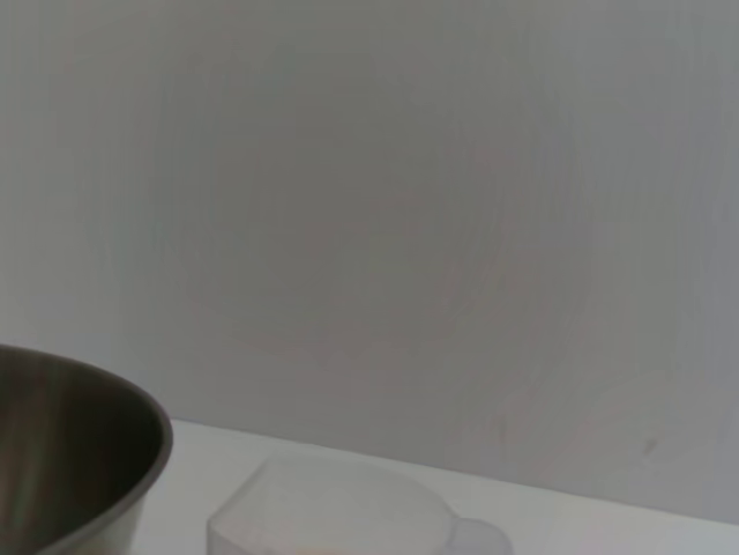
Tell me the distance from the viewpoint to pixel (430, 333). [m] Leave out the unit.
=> 0.429
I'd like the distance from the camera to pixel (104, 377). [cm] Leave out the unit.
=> 24.6
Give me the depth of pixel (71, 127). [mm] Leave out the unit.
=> 451
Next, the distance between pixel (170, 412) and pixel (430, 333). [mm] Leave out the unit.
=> 189
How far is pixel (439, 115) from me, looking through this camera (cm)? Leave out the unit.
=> 40.2
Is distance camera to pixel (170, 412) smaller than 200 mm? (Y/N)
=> N.
